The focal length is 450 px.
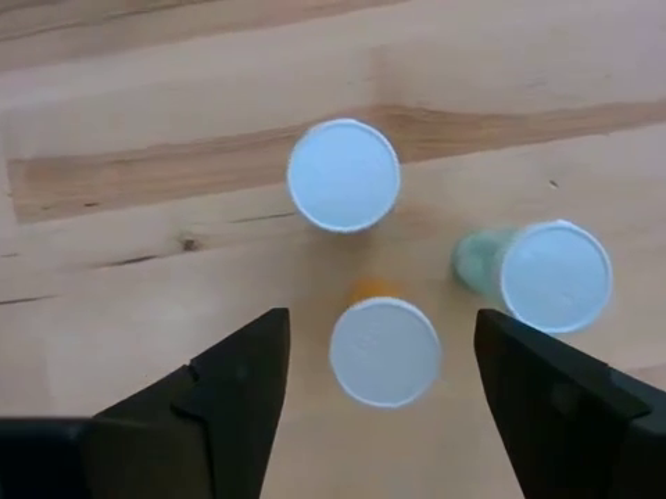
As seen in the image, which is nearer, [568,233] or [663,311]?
[568,233]

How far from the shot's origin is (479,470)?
161mm

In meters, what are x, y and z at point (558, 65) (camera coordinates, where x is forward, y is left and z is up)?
(0.152, -0.078, 0.064)

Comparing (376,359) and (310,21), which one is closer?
(376,359)

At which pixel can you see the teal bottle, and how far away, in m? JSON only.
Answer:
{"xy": [552, 276], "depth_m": 0.098}

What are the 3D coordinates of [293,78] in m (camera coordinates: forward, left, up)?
(0.156, 0.014, 0.059)

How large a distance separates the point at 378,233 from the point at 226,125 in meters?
0.065

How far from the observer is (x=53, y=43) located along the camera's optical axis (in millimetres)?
159

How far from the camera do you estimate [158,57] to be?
158 mm

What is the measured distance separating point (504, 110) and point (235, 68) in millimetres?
94

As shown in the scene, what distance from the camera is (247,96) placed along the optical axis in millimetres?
157

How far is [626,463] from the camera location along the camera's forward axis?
0.056 metres

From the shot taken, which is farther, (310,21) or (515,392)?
(310,21)

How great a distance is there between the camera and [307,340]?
0.527 feet

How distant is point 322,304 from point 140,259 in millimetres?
67

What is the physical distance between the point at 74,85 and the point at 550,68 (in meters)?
0.166

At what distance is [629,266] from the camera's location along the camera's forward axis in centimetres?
15.5

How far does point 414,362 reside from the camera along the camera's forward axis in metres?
0.105
